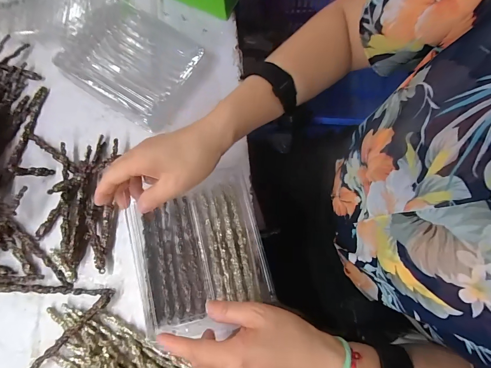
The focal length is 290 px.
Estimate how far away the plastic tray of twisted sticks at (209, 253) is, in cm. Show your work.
Edges: (189, 192), (224, 338)
Actual span ≈ 18.9 cm
Apparent span = √((224 − 189)² + (338 − 192)²) = 150 px
Depth = focal length × actual span / apparent span = 290 × 18.9 / 150 = 36.5 cm
